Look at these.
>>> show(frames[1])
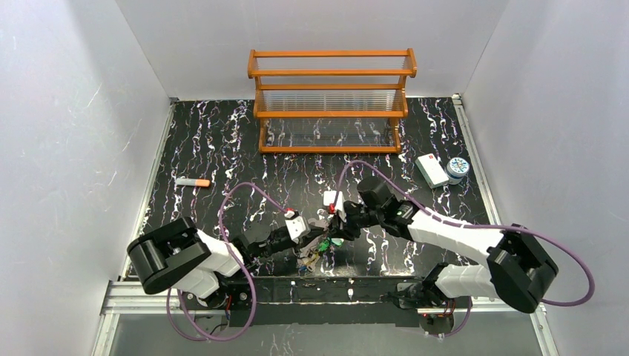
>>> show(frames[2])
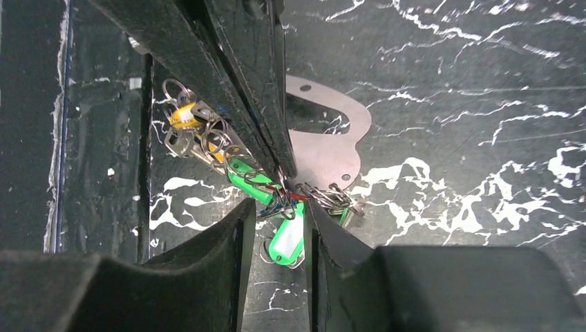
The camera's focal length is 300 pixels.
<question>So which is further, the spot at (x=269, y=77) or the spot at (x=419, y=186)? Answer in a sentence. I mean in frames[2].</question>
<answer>Of the pair the spot at (x=269, y=77) and the spot at (x=419, y=186), the one farther out is the spot at (x=419, y=186).</answer>
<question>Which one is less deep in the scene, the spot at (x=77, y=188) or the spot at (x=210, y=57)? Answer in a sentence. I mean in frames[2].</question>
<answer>Weighing the spot at (x=77, y=188) against the spot at (x=210, y=57) for camera distance, the nearer is the spot at (x=210, y=57).</answer>
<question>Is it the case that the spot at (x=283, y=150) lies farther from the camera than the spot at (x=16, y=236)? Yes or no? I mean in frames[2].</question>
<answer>no</answer>
